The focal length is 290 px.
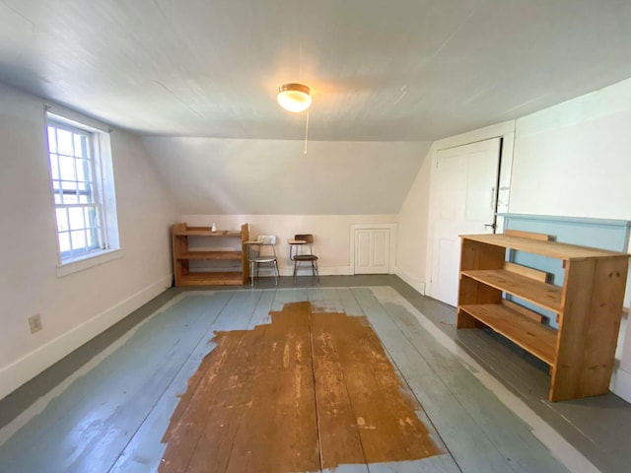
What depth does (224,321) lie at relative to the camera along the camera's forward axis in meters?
2.95

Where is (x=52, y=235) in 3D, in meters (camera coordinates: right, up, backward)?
(-2.07, 0.01, -2.25)

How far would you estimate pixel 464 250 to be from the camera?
2.64 m

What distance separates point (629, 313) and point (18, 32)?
11.8ft

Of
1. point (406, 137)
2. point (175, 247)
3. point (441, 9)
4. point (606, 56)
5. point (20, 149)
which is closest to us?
point (441, 9)

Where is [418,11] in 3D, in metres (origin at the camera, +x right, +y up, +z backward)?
(0.41, 0.89, -1.13)

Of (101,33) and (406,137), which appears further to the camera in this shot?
(406,137)

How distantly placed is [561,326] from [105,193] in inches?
155

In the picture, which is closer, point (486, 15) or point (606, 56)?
point (486, 15)

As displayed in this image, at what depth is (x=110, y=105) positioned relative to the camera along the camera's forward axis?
2295mm

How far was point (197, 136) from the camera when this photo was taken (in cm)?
338

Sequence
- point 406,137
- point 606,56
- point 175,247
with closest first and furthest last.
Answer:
point 606,56
point 406,137
point 175,247

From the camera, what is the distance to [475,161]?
3000 millimetres

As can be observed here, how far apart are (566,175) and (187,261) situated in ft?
15.2

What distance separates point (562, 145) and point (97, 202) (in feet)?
13.7

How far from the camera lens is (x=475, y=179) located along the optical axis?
9.84 ft

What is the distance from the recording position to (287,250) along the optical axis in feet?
15.5

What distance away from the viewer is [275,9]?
1113 millimetres

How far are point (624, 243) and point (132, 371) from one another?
3415mm

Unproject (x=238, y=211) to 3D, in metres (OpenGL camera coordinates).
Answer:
(-1.23, 0.40, -4.55)

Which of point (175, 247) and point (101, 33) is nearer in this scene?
point (101, 33)

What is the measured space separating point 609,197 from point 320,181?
9.60 ft

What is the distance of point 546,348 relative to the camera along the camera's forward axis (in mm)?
1915
